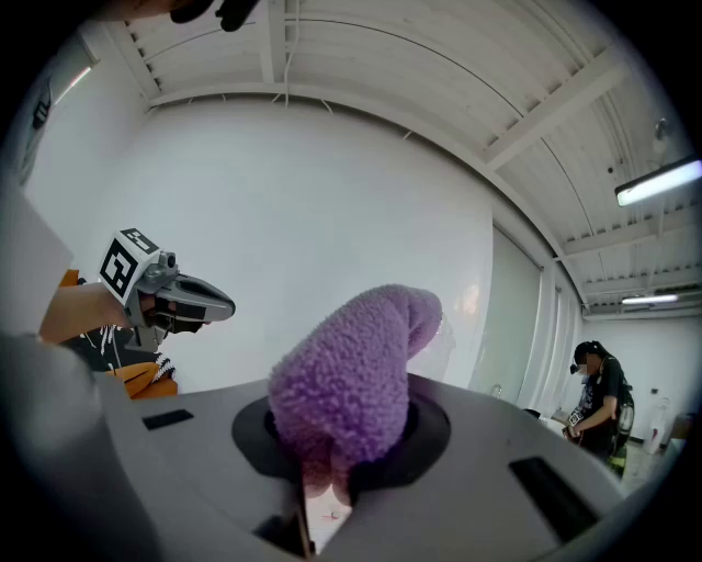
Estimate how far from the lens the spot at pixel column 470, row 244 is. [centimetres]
approximately 104.3cm

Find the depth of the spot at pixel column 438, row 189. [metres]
approximately 1.049m

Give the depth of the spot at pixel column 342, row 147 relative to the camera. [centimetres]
approximately 94.1cm

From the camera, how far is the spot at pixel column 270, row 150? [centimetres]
approximately 84.7cm

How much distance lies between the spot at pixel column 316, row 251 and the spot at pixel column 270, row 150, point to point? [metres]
approximately 0.776m

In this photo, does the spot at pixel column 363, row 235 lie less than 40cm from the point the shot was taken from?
no

